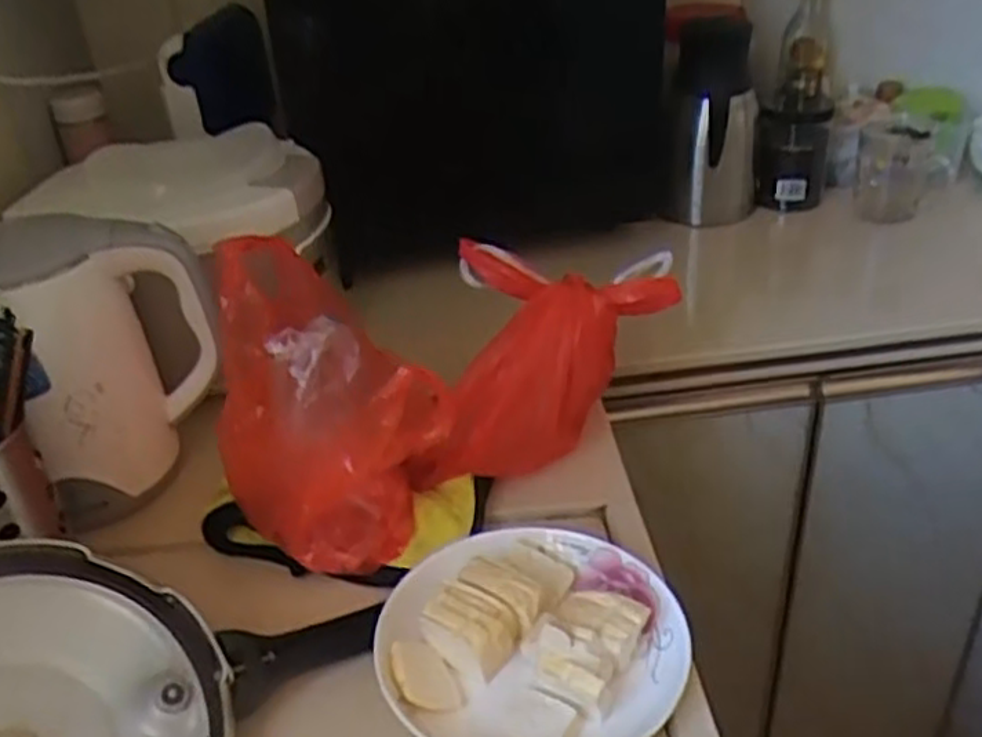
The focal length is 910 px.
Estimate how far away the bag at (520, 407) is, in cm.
68.7
